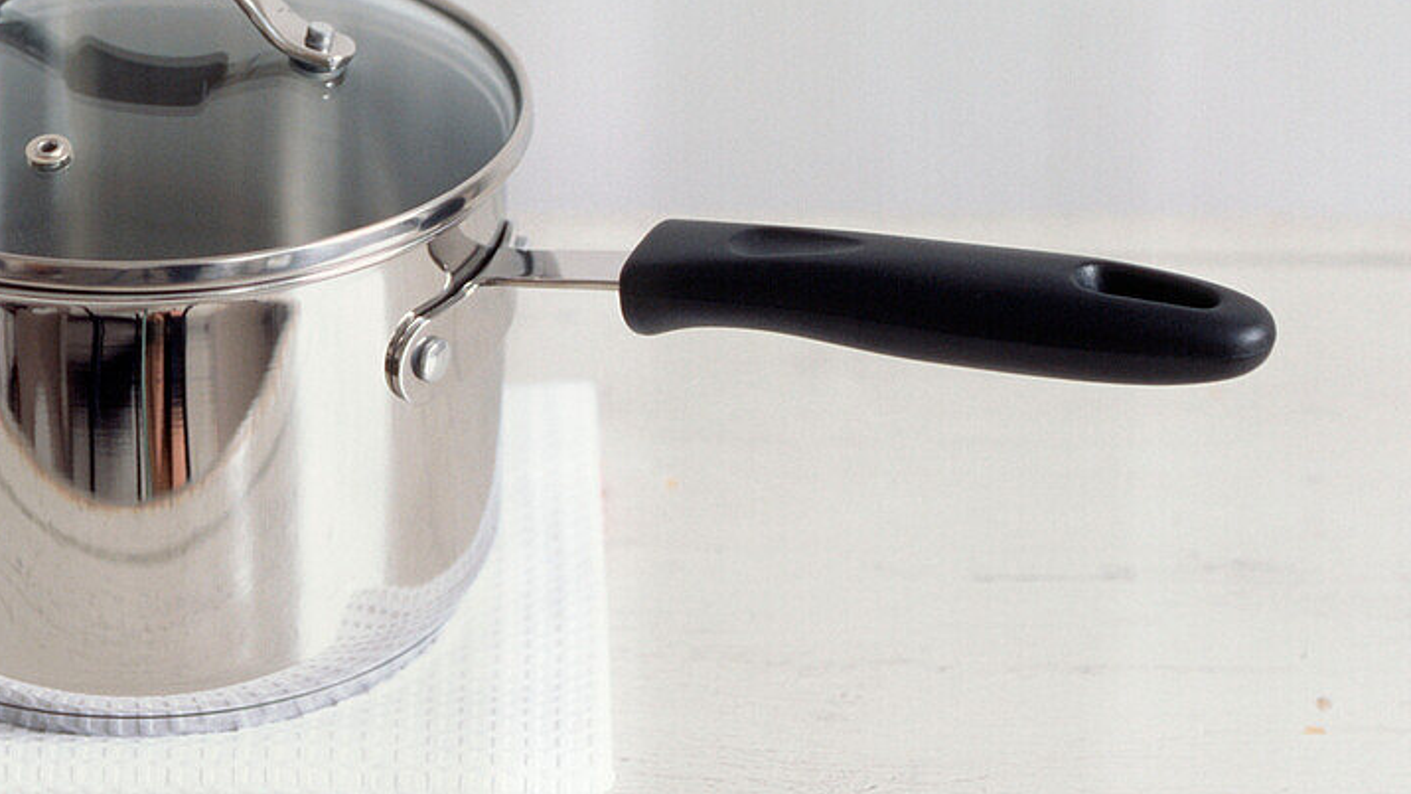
[request] Depth to the metal lid rim, please. [centimetres] Return JSON.
[reply] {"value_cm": 82.4}
[request] So how far away from us is the glass lid in this picture? [centimetres] Return JSON.
[reply] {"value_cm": 91.6}
[request] Which is further into the scene, the spot at column 1076, row 431 or the saucepan at column 243, row 315? Return JSON.
[reply] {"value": "spot at column 1076, row 431"}
[request] Looking at this photo, what's the depth of the black pan handle at column 948, row 305? [centimetres] Return JSON.
[reply] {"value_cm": 83.3}
